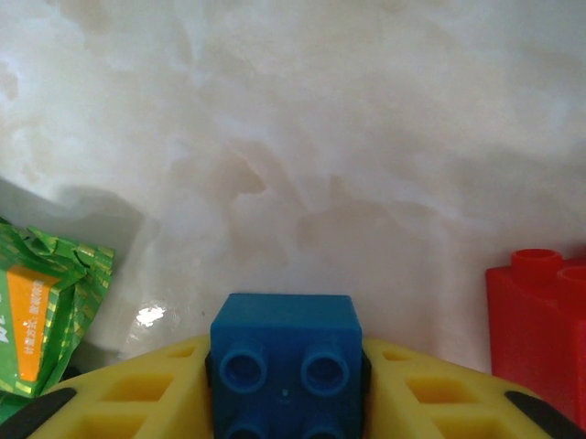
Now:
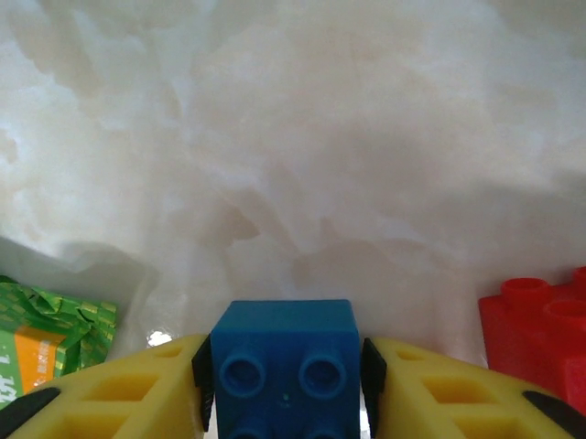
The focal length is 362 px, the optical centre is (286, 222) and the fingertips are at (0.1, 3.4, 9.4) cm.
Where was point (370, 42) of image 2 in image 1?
out of view
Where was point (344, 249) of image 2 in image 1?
[352, 210]
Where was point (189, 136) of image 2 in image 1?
[200, 82]
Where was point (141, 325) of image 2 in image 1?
[138, 276]
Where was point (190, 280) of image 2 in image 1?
[192, 232]
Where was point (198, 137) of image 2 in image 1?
[208, 84]
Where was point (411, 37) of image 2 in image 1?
out of view
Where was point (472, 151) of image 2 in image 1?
[492, 114]
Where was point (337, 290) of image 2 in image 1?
[342, 252]
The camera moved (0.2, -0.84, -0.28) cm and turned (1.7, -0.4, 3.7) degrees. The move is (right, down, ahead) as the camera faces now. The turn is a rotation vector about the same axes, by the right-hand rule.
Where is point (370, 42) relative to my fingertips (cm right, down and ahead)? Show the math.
Match in image 1: out of view, so can't triangulate
Depth: about 8.5 cm
Right of the camera = (x - centre x) * depth / focal length = (370 - 286) * 8.5 / 362 = 2.0 cm
Down from the camera = (y - centre y) * depth / focal length = (42 - 222) * 8.5 / 362 = -4.2 cm
Offset = (right, down, depth) - fingertips = (2.0, -4.2, 8.5) - (0.1, 3.4, 9.4) = (1.9, -7.6, -0.9) cm
Would closing now pinch that exact spot? no
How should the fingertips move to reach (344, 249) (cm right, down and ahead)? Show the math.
Match in image 1: (352, 210)
Lens distortion: small
Without the rotation = (352, 210) rotated by (-1.7, 0.4, -3.7) degrees = (354, 216)
Disparity in y = 216 - 249 = -33 px
Pixels from centre = 216 - 222 = -6 px
Depth = (focal length * move down - pixels from centre * move ahead) / disparity = (362 * (-0.84) - (-6) * (-0.28)) / (-33) = (-304.08 - 1.68) / (-33) = -305.76 / (-33) = 9.3 cm
Right of the camera = (x - centre x) * depth / focal length = (344 - 286) * 9.3 / 362 = 1.5 cm
Down from the camera = (y - centre y) * depth / focal length = (249 - 222) * 9.3 / 362 = 0.7 cm
Offset = (right, down, depth) - fingertips = (1.5, 0.7, 9.3) - (0.1, 3.4, 9.4) = (1.4, -2.7, -0.1) cm
Would closing now pinch that exact spot? no
